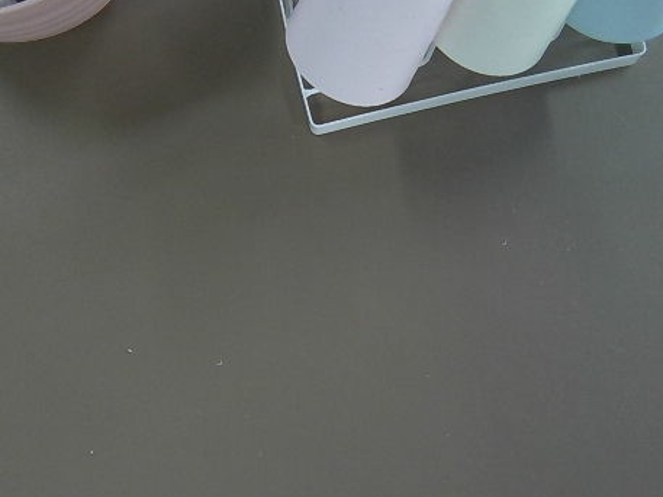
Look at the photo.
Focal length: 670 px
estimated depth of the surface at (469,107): 18.0 inches
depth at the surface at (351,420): 16.4 inches
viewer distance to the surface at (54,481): 16.0 inches
